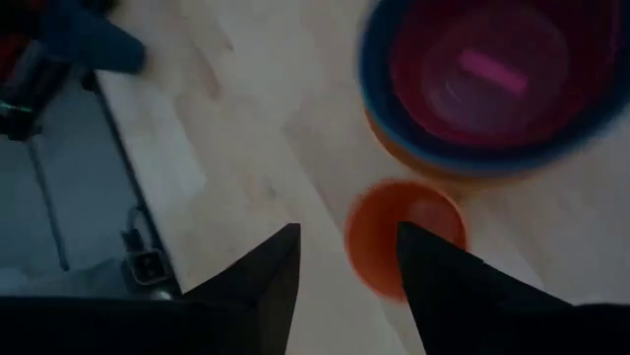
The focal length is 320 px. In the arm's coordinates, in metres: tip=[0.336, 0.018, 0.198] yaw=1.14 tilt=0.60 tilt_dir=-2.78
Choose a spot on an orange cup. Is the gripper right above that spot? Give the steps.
Orange cup: pixel (411, 206)
Spot straight below the gripper: (424, 209)
Error right in the image ≈ -0.011 m
Error up in the image ≈ 0.003 m
Image right, in the arm's axes = (cos(yaw), sin(yaw)) = (cos(1.14), sin(1.14)) = (0.418, 0.909)
Image up, in the arm's axes = (-sin(yaw), cos(yaw)) = (-0.909, 0.418)
Move = error right * image right + error up * image up = -0.011 * (0.418, 0.909) + 0.003 * (-0.909, 0.418) = (-0.007, -0.009) m
Target = tip + move = (0.336, 0.018) + (-0.007, -0.009) = (0.329, 0.009) m
Distance to move = sqrt((-0.007)^2 + (-0.009)^2) = 0.011 m
Lined up (within 0.02 m)? 0.011 < 0.02, so yes
